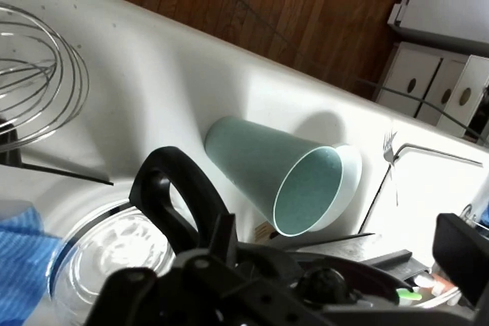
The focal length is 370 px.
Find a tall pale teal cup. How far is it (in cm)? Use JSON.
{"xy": [282, 169], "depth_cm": 29.9}
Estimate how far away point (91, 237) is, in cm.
34.6
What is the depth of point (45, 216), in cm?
31.2
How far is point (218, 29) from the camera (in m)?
1.392
